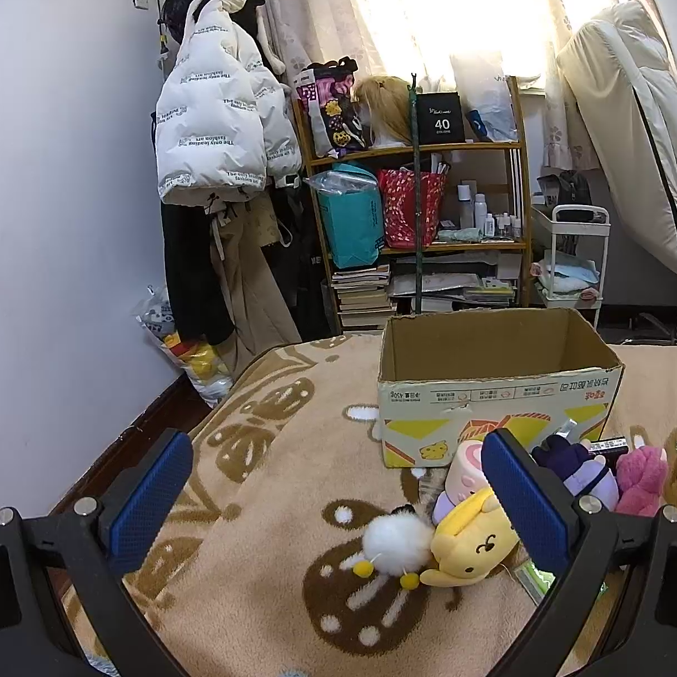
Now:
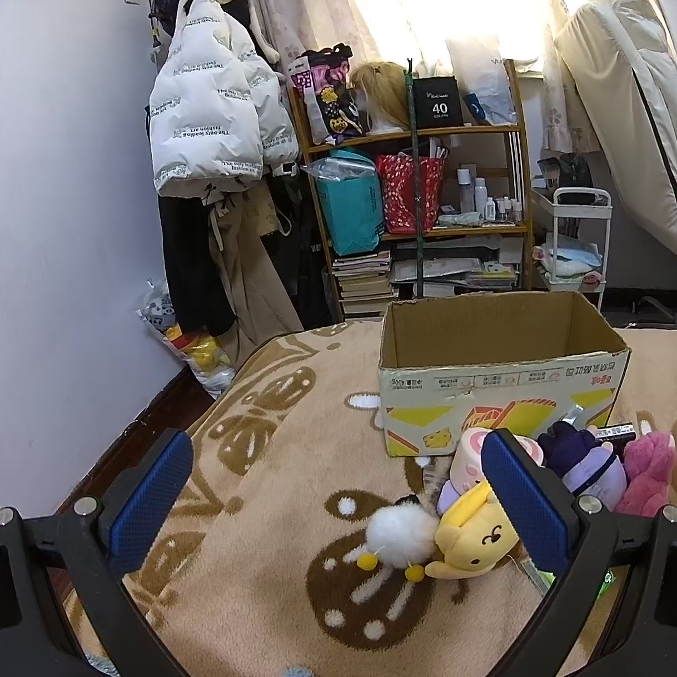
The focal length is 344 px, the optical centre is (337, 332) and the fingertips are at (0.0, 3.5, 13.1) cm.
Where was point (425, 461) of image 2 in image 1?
[421, 472]
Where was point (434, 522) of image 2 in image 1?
[430, 532]
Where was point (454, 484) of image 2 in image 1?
[449, 495]
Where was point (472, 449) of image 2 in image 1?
[468, 461]
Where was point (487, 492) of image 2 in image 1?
[483, 500]
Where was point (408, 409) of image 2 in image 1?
[405, 421]
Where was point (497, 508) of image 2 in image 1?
[493, 514]
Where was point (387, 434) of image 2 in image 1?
[385, 446]
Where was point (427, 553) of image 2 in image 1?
[422, 561]
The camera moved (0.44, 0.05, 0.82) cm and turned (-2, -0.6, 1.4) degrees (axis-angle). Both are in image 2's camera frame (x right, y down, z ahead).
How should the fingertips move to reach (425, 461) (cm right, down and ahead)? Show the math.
Match in image 1: (421, 472)
Lens distortion: small
With the camera's turn undone = (421, 472) rotated by (2, 0.6, -1.4) degrees = (427, 456)
Shift in y = 456 - 461 = -5 px, too small to triangulate
Estimated depth ~ 32.3 cm
Right of the camera ~ 8.9 cm
Down from the camera ~ 13.0 cm
From the fingertips = (right, down, depth) - fingertips = (8.9, 13.0, 32.3) - (0.0, 3.5, 13.1) = (8.9, 9.5, 19.2) cm
Between the fingers? no
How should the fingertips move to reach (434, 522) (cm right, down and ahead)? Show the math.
Match in image 1: (430, 532)
Lens distortion: too large to triangulate
Estimated depth ~ 23.3 cm
Right of the camera ~ 7.6 cm
Down from the camera ~ 14.9 cm
From the fingertips = (right, down, depth) - fingertips = (7.6, 14.9, 23.3) - (0.0, 3.5, 13.1) = (7.6, 11.4, 10.2) cm
Between the fingers? no
